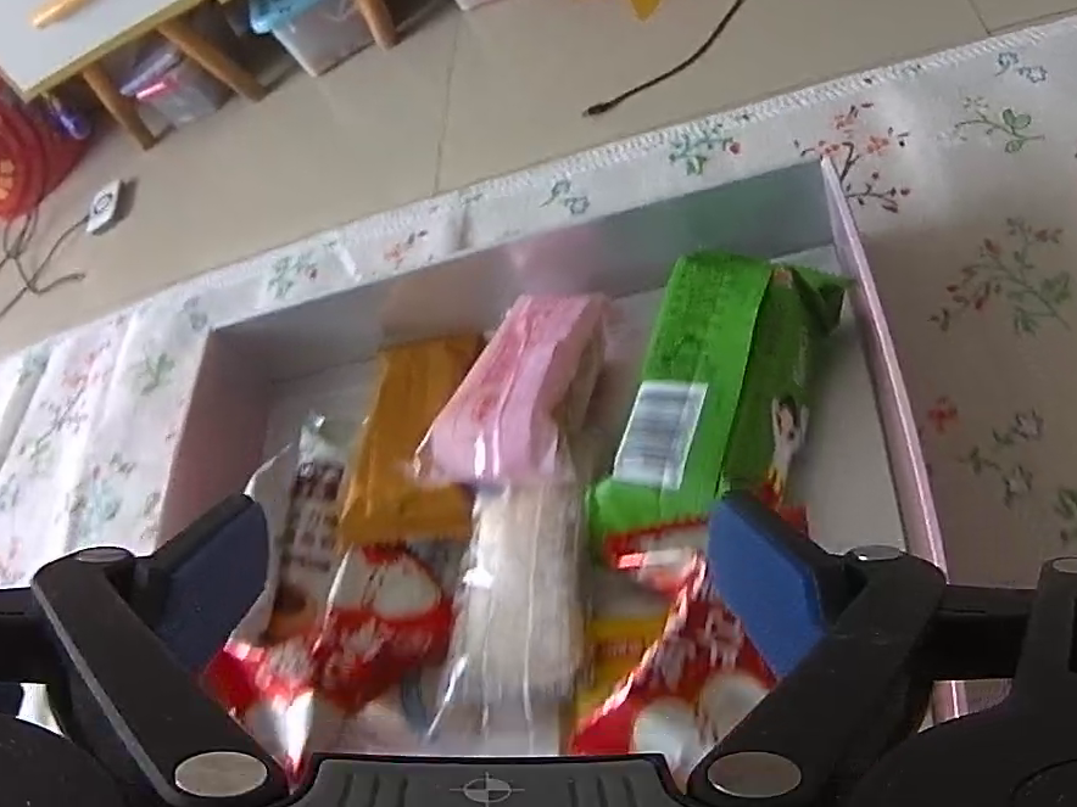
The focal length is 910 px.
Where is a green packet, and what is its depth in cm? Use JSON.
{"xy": [742, 325], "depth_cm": 25.1}
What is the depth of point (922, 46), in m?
0.764
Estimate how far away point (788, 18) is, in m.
0.867
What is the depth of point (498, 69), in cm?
104.0
